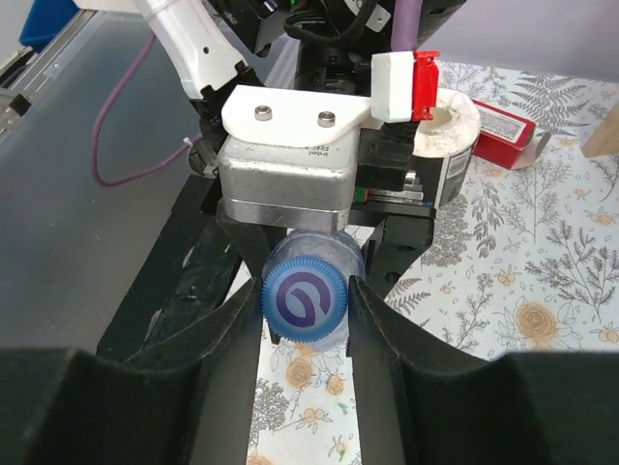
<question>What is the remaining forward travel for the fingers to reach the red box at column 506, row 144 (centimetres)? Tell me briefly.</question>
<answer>Around 30.0 centimetres to go.</answer>
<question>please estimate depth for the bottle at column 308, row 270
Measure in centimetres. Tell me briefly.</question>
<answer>Approximately 13.2 centimetres.</answer>
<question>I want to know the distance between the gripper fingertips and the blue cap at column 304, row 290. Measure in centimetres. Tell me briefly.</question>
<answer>Approximately 1.7 centimetres.</answer>
